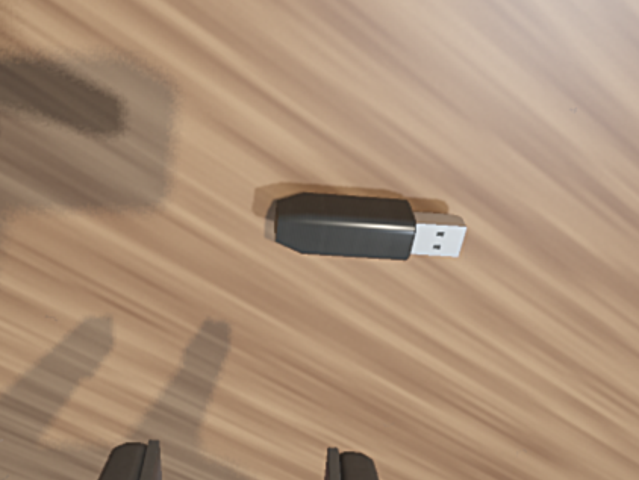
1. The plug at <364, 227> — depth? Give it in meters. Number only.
0.157
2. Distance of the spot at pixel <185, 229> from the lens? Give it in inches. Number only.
6.6
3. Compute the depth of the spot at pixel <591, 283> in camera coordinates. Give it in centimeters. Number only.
18.8
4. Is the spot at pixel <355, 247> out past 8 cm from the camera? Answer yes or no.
Yes.
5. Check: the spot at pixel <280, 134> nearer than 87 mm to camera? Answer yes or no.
No.
